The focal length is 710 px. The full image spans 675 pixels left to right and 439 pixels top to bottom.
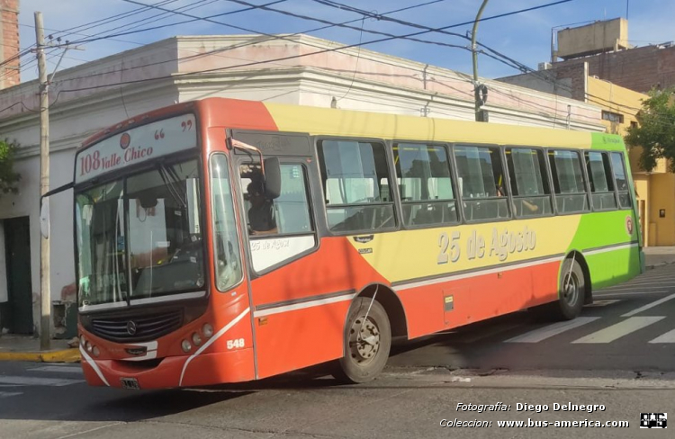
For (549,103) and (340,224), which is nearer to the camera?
(340,224)

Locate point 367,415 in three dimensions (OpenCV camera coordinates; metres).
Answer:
(0.28, 1.83, 6.63)

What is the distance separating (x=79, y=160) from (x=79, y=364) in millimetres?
6451

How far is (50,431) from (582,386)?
5.34 metres

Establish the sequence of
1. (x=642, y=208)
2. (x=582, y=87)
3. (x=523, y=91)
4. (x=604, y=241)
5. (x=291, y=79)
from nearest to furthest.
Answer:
(x=604, y=241) → (x=291, y=79) → (x=523, y=91) → (x=582, y=87) → (x=642, y=208)

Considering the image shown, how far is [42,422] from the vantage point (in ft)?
24.5

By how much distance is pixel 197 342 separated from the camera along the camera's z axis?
22.0 ft

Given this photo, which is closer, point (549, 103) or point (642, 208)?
point (549, 103)

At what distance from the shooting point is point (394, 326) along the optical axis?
8.73m

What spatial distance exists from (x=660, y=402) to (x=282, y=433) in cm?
343

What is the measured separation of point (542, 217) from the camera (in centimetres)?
1123

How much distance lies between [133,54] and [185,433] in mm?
13176

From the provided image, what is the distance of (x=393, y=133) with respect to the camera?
355 inches

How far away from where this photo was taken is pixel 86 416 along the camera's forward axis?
25.1 ft

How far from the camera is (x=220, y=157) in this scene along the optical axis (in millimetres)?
6984

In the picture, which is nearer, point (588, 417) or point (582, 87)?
point (588, 417)

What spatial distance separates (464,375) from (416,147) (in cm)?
298

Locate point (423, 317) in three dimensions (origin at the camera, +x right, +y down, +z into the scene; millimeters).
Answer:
(1077, 1224, 8906)

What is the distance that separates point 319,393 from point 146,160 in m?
3.12

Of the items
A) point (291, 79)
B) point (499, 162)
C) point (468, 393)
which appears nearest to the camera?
point (468, 393)

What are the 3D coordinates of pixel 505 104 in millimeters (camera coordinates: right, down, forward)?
(5575, -3812, 23609)

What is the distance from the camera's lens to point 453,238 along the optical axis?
9492 mm

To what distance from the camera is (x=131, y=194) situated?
7.41 m
